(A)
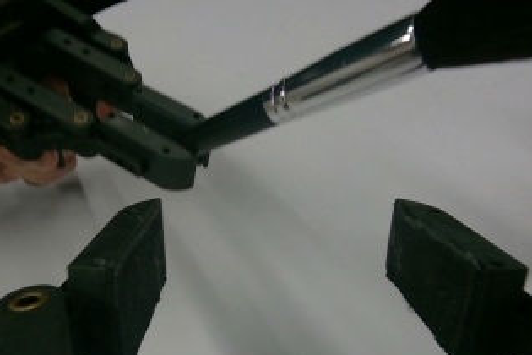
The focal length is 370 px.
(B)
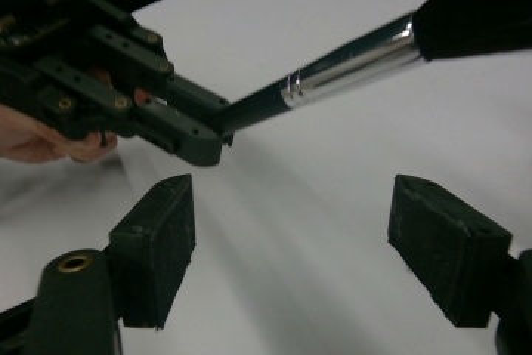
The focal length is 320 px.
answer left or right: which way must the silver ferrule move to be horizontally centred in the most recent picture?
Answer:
Left
